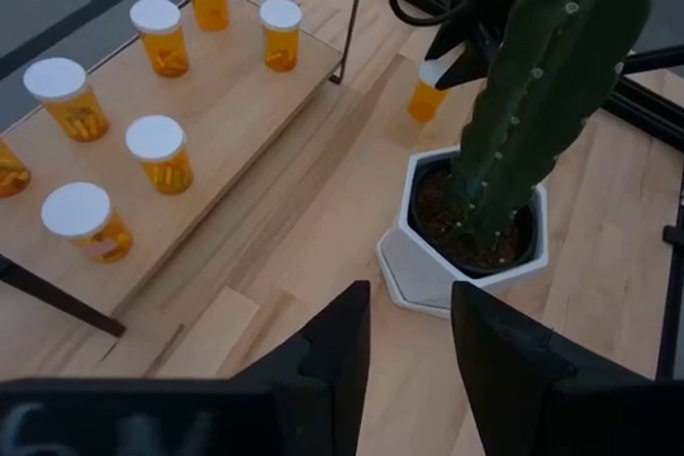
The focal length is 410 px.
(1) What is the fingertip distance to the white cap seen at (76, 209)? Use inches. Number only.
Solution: 12.1
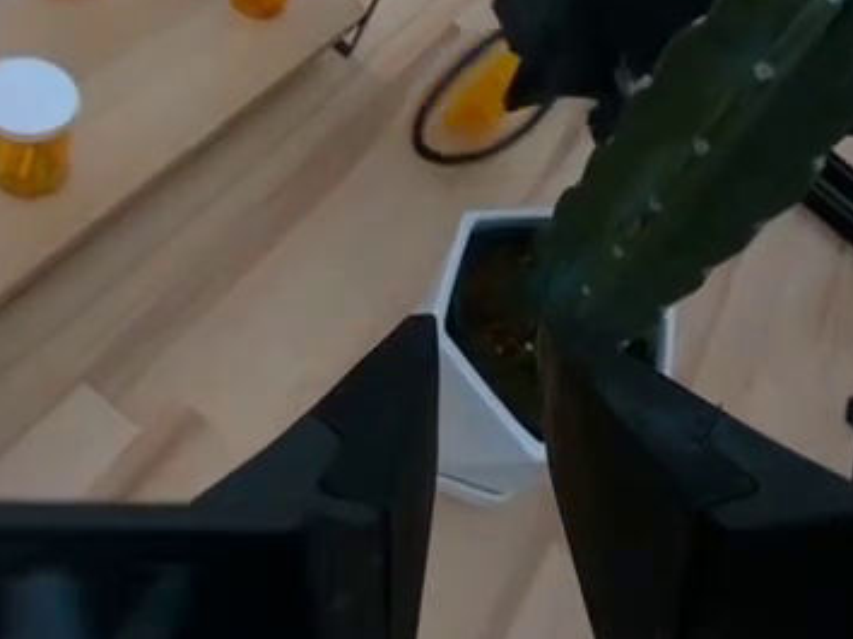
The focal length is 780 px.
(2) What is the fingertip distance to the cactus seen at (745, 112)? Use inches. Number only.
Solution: 6.9
